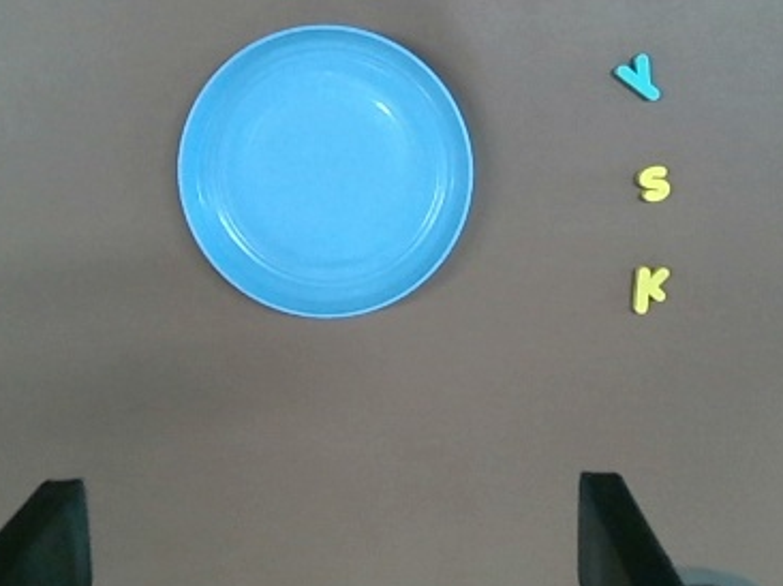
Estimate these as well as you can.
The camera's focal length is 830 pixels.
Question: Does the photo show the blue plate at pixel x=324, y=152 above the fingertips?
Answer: Yes.

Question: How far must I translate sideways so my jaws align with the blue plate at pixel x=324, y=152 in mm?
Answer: It's 36mm left.

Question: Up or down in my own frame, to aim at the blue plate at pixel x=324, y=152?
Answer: Should be up.

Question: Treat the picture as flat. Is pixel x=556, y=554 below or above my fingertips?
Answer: In the picture, pixel x=556, y=554 is below the fingertips.

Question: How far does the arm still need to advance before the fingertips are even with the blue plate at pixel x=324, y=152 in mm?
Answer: 413mm ahead.

